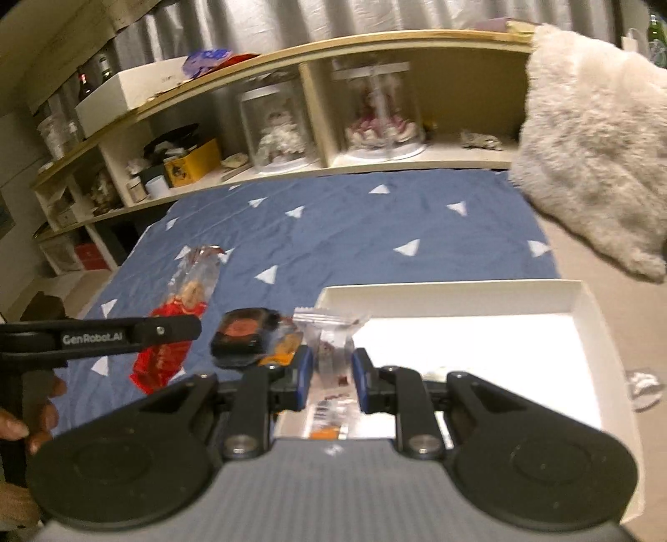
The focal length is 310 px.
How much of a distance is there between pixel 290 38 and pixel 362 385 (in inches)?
38.97

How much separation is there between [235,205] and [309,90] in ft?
0.96

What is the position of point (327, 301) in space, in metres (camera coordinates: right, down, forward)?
(-0.008, 0.022, 0.365)

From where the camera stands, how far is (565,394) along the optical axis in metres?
0.24

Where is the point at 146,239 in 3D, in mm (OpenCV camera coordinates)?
(-433, -100, 620)

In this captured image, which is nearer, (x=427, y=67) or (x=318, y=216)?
(x=318, y=216)

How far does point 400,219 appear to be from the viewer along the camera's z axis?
49.3 centimetres

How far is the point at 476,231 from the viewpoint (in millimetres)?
438

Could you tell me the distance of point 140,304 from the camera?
1.497 feet

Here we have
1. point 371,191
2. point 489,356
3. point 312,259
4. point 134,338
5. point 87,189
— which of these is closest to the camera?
point 134,338

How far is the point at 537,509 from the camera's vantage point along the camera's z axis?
1.26 inches

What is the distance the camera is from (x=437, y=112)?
73.0cm

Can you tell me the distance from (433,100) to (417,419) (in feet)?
2.87

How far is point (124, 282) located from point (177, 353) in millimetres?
455

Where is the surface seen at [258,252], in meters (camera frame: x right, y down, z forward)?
(-0.125, -0.050, 0.503)

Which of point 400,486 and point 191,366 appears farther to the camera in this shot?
point 191,366

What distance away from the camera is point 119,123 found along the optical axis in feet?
2.08

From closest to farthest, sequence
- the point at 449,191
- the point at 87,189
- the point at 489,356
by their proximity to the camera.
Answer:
the point at 489,356
the point at 449,191
the point at 87,189

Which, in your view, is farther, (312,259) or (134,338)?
(312,259)

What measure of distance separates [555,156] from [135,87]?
0.96 metres

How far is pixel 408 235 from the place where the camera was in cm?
46.2

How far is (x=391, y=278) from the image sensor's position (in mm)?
411

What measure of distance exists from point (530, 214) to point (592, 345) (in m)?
0.27
